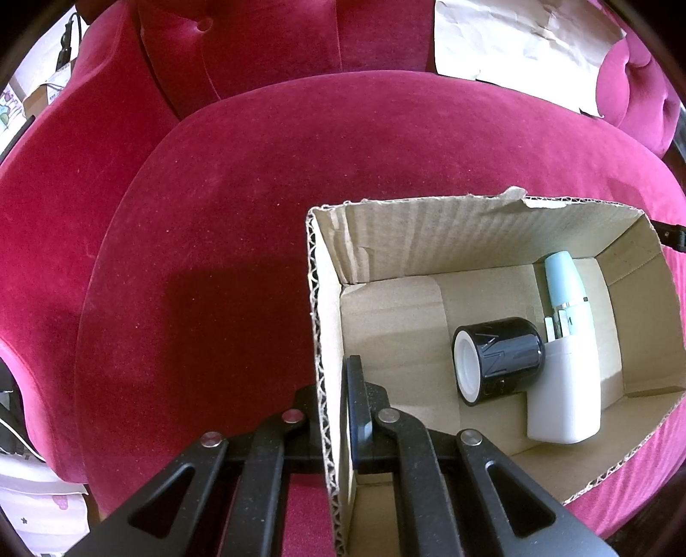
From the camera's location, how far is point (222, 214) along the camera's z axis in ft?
0.583

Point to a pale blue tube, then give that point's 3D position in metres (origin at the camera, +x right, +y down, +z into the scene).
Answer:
(562, 279), at (0.127, -0.010, 0.111)

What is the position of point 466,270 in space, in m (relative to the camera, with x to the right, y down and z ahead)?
(0.072, -0.015, 0.138)

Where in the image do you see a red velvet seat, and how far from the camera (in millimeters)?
(215, 214), 179 millimeters

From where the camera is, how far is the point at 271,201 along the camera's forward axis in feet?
0.574

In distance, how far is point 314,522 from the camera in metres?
0.104

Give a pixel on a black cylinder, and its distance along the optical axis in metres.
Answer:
(497, 360), 0.093 metres

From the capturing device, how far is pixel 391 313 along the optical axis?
0.447ft

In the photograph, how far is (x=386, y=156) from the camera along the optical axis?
0.585 feet

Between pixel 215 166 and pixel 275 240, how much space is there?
11.8cm

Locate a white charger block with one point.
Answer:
[566,394]

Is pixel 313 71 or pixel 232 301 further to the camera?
pixel 313 71

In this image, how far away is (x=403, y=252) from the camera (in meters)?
0.115

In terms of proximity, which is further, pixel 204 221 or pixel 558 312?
pixel 204 221

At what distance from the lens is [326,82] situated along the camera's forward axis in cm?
23.9

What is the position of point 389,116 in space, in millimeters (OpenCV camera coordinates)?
(45, -163, 198)

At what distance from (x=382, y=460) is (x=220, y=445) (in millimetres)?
45

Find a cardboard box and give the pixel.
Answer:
(326, 343)

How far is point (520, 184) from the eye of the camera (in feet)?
0.519

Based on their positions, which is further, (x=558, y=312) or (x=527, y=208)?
(x=558, y=312)

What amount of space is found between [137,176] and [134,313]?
19.7cm

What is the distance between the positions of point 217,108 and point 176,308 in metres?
0.279
